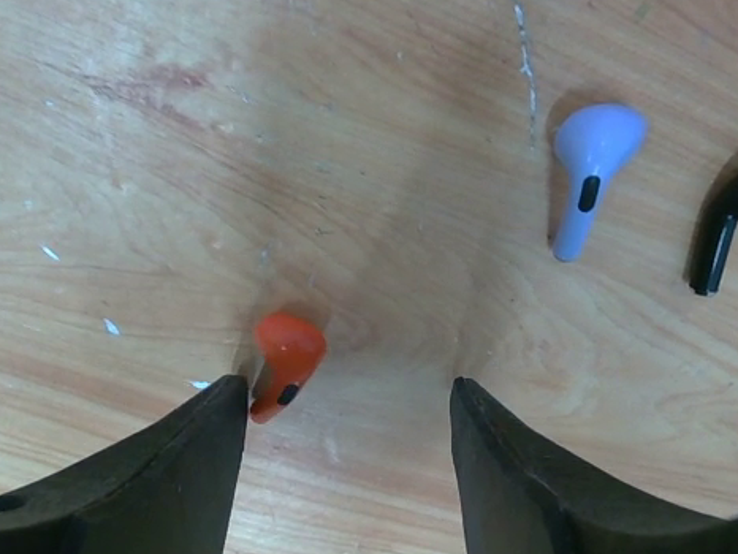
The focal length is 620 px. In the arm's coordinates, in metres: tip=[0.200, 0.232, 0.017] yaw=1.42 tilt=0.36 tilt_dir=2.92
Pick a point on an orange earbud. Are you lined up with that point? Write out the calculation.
Orange earbud: pixel (292, 345)
Where the gripper would land: (347, 384)
Error right in the picture ~ -0.012 m
Error up in the picture ~ 0.014 m
Picture right, in the arm's axes = (cos(yaw), sin(yaw)) = (cos(1.42), sin(1.42)) = (0.150, 0.989)
Picture up, in the arm's axes = (-sin(yaw), cos(yaw)) = (-0.989, 0.150)
Move = error right * picture right + error up * picture up = -0.012 * (0.150, 0.989) + 0.014 * (-0.989, 0.150) = (-0.016, -0.010) m
New position = tip + move = (0.200, 0.232) + (-0.016, -0.010) = (0.184, 0.222) m
Distance to move = sqrt((-0.016)**2 + (-0.010)**2) = 0.019 m
Lined up (within 0.02 m)? 0.019 < 0.02, so yes
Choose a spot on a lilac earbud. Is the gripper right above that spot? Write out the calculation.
Lilac earbud: pixel (602, 136)
Where the gripper would land: (347, 384)
Error right in the picture ~ 0.048 m
Error up in the picture ~ 0.064 m
Picture right, in the arm's axes = (cos(yaw), sin(yaw)) = (cos(1.42), sin(1.42)) = (0.150, 0.989)
Picture up, in the arm's axes = (-sin(yaw), cos(yaw)) = (-0.989, 0.150)
Move = error right * picture right + error up * picture up = 0.048 * (0.150, 0.989) + 0.064 * (-0.989, 0.150) = (-0.056, 0.057) m
New position = tip + move = (0.200, 0.232) + (-0.056, 0.057) = (0.144, 0.289) m
Distance to move = sqrt((-0.056)**2 + 0.057**2) = 0.080 m
Lined up (within 0.02 m)? 0.080 >= 0.02, so no
